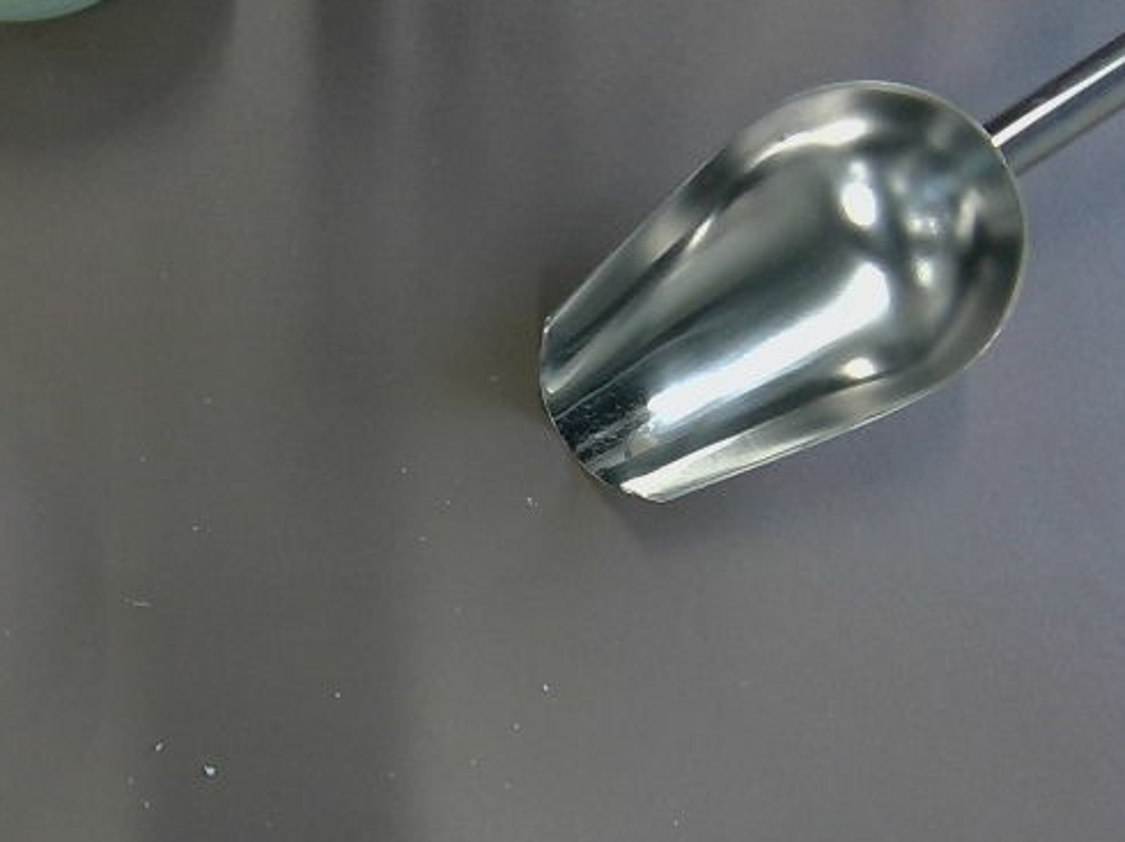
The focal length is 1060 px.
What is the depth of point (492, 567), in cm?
35.9
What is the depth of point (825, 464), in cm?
35.0
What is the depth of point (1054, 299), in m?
0.346
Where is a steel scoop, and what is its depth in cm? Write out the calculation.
Position in the image: (781, 299)
Opposite edges: (775, 111), (951, 374)
Size in the image = √((951 - 775)² + (374 - 111)²) = 316 px
Actual size ≈ 9.6 cm
Distance = focal length × actual size / size in the image = 1060 × 9.6 / 316 = 32.2 cm
